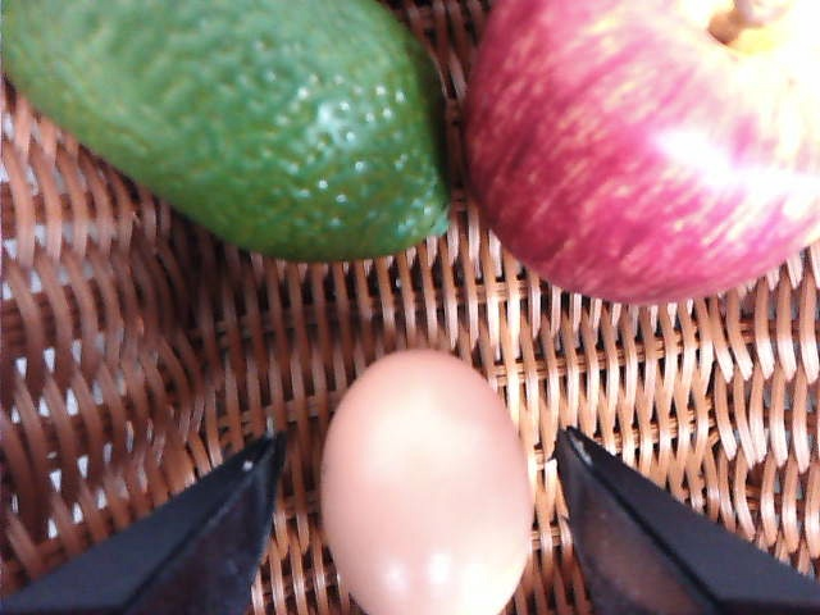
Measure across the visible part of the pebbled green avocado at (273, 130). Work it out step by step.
Real size ≈ 5.9 cm
Endpoints: (68, 130), (442, 130)
Size in pixels = 442 − 68 = 374 px
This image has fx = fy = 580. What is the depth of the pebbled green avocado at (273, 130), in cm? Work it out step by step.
Depth = focal length × real size ÷ size in pixels = 580 × 5.9 ÷ 374 = 9.1 cm
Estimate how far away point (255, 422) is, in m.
0.138
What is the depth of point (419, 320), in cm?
14.3
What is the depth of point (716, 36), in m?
0.074
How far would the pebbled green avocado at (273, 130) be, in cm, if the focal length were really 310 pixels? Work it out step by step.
Depth = focal length × real size ÷ size in pixels = 310 × 5.9 ÷ 374 = 4.9 cm
